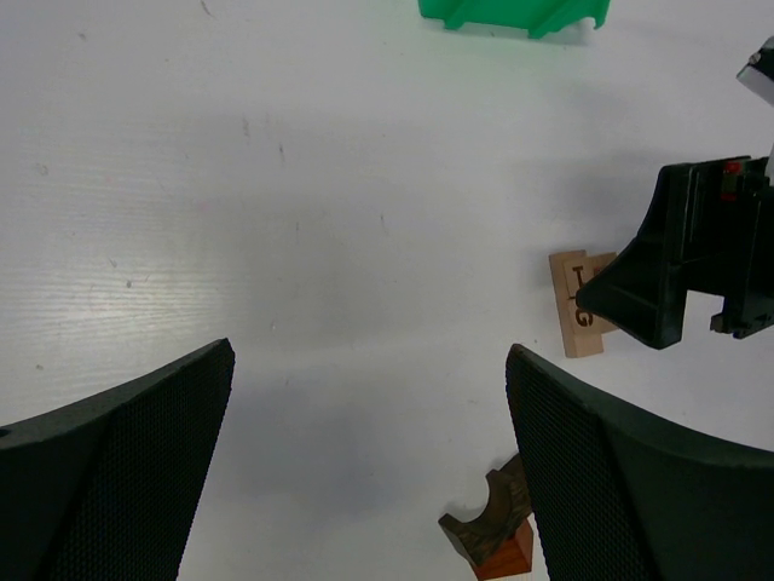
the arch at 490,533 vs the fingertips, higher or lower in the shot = lower
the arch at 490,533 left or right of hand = right
